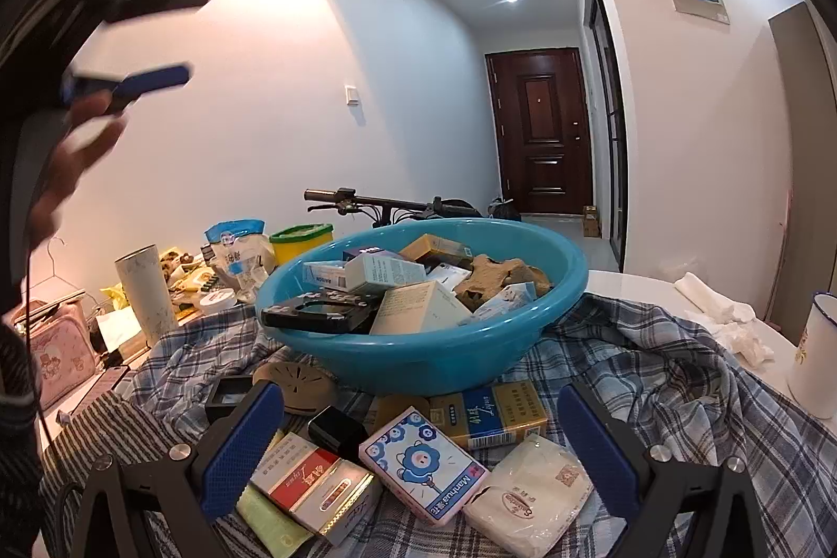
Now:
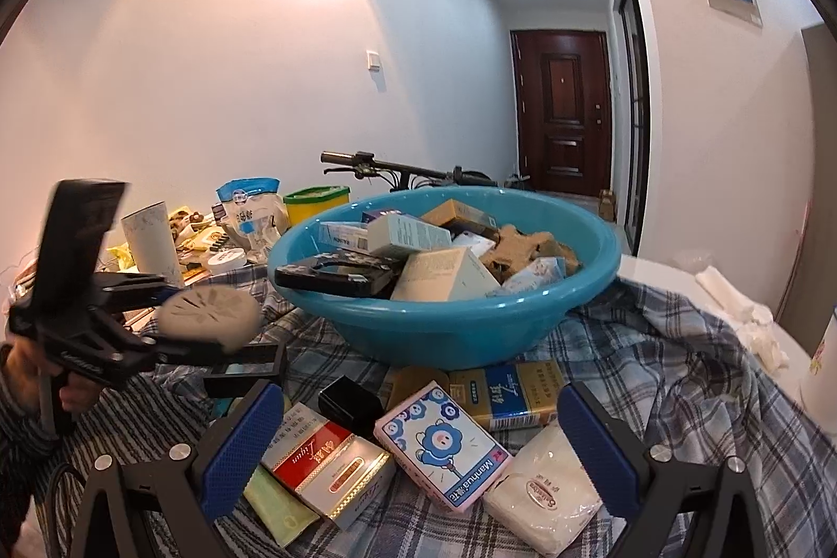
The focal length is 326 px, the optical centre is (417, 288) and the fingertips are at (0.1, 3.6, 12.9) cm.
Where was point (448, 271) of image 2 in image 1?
[419, 304]
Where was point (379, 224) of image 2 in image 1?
[356, 264]
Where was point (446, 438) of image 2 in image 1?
[425, 457]
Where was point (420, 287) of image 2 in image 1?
[395, 320]
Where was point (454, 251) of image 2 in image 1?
[425, 285]
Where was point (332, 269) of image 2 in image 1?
[314, 308]
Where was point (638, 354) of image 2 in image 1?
[614, 367]
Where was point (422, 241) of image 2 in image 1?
[397, 277]
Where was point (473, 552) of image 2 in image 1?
out of view
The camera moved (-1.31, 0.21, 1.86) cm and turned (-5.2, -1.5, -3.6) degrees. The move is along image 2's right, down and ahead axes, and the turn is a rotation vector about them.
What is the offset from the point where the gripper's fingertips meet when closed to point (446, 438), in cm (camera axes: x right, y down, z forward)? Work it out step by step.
In image 1: (425, 457)
Lens distortion: too large to triangulate
Depth ≈ 17.2 cm
Right of the camera ≈ 1.7 cm
Down from the camera ≈ 8.6 cm
From the fingertips = (right, down, depth) - fingertips = (1.7, 8.6, 17.2) - (0.1, 3.6, 12.9) = (1.6, 5.0, 4.3) cm
Between the fingers? no
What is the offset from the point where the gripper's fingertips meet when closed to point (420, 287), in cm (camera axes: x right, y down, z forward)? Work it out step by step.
In image 1: (395, 320)
Lens distortion: small
With the camera's turn undone = (395, 320) rotated by (5.2, 1.5, 3.6) degrees = (403, 289)
Parallax in x = 403 - 420 = -17 px
Pixels from centre = 403 - 417 = -14 px
Depth = (focal length × move right - pixels from centre × move ahead) / parallax = (326 × (-1.31) - (-14) × 1.86) / (-17) = (-427.06 - (-26.04)) / (-17) = -401.02 / (-17) = 23.6 cm
Right of the camera = (x - centre x) × depth / focal length = (420 - 417) × 23.6 / 326 = 0.2 cm
Down from the camera = (y - centre y) × depth / focal length = (287 - 288) × 23.6 / 326 = -0.1 cm
From the fingertips = (right, down, depth) - fingertips = (0.2, -0.1, 23.6) - (0.1, 3.6, 12.9) = (0.1, -3.7, 10.7) cm
Between the fingers? no
